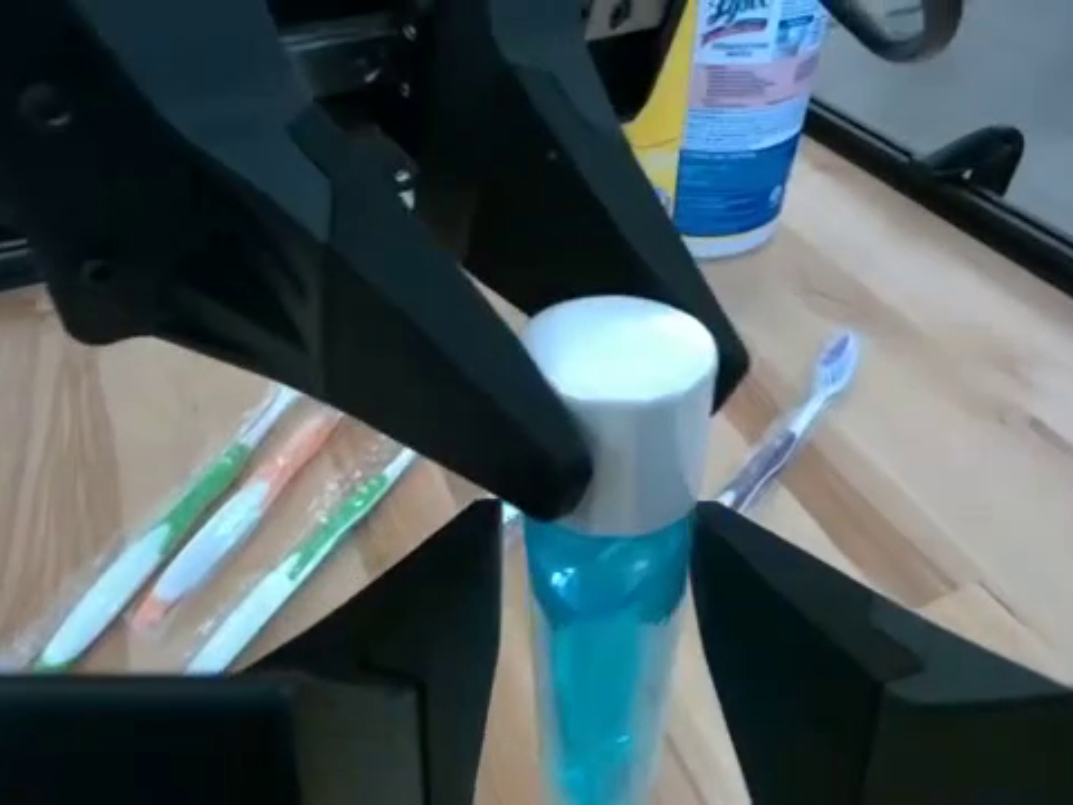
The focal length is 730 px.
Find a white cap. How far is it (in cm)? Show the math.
Pixel: (624, 354)
Opposite edges: (611, 295), (654, 530)
Size in pixels = sqrt((654 - 611)^2 + (530 - 295)^2) = 239 px
Actual size ≈ 2.8 cm
Depth = focal length * actual size / size in pixels = 730 * 2.8 / 239 = 8.6 cm
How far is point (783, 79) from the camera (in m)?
0.362
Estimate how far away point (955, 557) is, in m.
0.282
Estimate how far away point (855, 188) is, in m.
0.491
